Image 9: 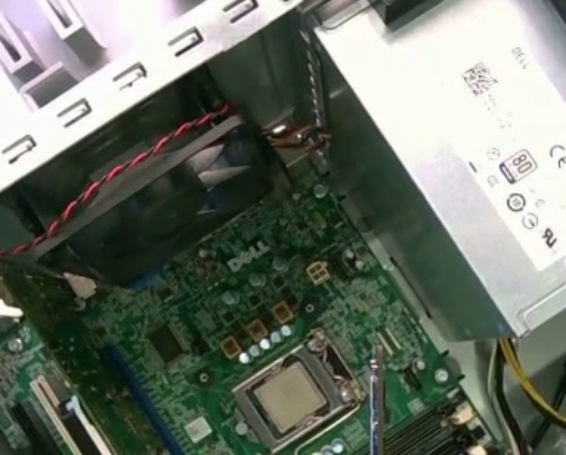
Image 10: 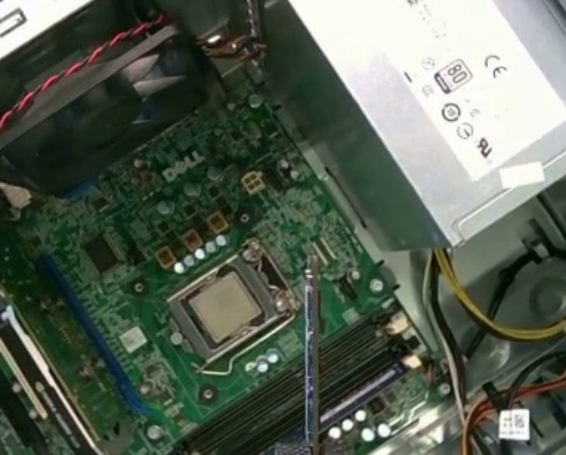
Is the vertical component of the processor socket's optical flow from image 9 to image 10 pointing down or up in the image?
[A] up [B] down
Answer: A
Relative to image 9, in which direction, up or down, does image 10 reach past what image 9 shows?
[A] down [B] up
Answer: A
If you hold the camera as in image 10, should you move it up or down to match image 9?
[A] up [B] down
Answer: A
